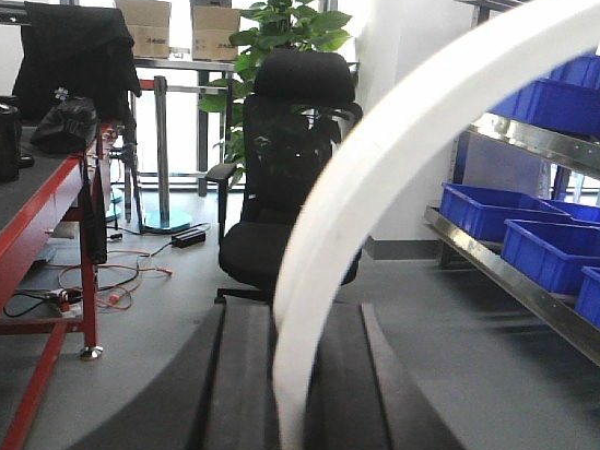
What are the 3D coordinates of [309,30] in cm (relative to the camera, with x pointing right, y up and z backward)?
(5.0, 100.4, -272.4)

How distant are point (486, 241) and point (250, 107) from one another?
108.0 cm

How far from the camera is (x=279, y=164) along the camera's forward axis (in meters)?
2.062

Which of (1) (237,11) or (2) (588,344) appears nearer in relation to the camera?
(2) (588,344)

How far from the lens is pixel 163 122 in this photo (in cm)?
268.9

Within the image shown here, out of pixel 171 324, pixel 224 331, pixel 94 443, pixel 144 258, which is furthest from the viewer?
pixel 144 258

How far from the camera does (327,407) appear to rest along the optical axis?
0.079 meters

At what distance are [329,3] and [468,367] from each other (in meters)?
2.307

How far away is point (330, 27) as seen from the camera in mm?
2678

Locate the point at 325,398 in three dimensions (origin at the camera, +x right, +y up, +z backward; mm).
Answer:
(4, -25, -81)

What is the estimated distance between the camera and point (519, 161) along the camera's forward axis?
107.20 inches

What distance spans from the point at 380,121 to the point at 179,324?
2.123m

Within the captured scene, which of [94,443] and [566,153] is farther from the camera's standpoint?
[566,153]

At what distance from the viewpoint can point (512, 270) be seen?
6.527ft

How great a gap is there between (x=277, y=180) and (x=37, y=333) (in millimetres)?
1045

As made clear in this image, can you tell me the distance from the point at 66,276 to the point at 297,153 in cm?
117.3

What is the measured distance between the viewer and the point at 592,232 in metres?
2.132

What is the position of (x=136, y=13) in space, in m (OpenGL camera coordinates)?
(-0.789, 1.018, -2.523)

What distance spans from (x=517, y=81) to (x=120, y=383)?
6.187ft

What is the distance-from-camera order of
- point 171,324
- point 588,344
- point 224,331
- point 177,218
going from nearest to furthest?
point 224,331 → point 588,344 → point 171,324 → point 177,218

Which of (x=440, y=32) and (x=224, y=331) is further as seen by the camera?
(x=440, y=32)

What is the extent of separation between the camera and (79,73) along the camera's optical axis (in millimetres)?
1863

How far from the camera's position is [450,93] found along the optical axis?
0.076 m
